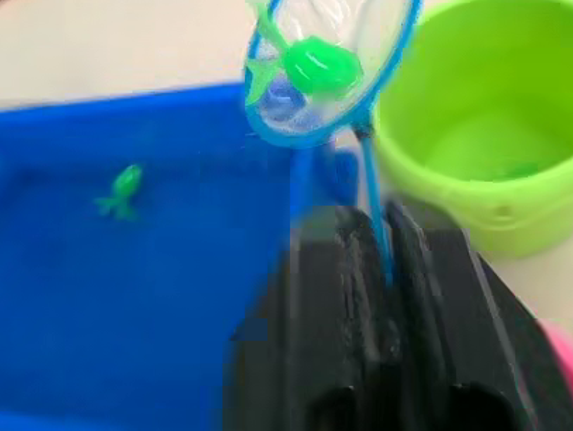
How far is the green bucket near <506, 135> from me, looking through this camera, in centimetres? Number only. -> 28.4
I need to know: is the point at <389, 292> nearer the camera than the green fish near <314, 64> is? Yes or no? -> Yes
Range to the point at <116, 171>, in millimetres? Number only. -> 414
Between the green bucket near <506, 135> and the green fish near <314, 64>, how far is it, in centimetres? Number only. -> 15.8
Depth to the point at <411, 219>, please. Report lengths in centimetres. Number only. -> 7.5
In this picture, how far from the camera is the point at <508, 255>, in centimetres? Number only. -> 25.8
